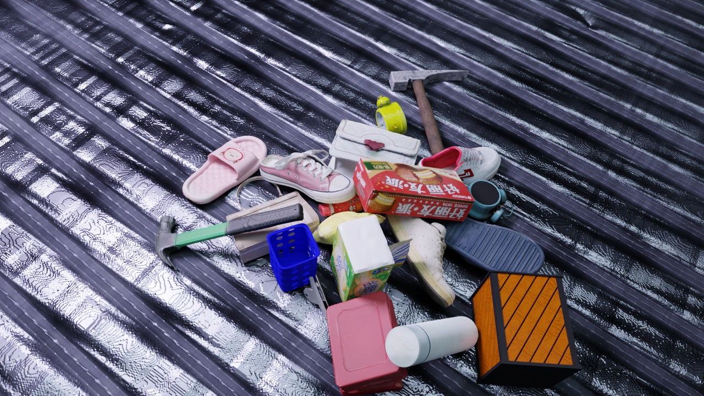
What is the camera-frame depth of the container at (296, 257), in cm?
100.5
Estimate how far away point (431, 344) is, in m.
0.863
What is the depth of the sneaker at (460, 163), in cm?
118.4
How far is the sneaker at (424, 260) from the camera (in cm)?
104.6
